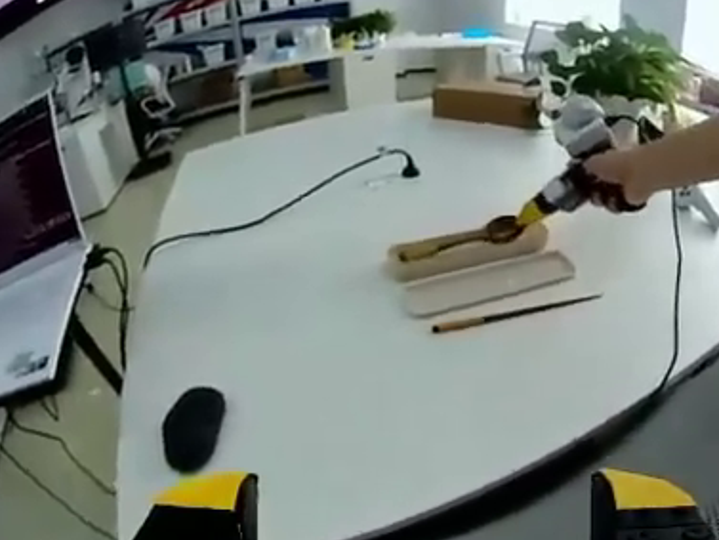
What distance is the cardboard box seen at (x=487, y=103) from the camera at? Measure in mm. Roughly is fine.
1014 mm

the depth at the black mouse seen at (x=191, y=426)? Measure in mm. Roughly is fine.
367 mm

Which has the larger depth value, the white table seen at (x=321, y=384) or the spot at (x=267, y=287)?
the spot at (x=267, y=287)

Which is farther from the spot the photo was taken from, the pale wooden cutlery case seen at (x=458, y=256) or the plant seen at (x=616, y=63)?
the plant

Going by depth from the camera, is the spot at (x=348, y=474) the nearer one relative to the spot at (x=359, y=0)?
yes

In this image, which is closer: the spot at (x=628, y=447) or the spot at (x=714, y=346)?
the spot at (x=628, y=447)

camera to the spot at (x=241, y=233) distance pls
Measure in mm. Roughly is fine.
709 mm

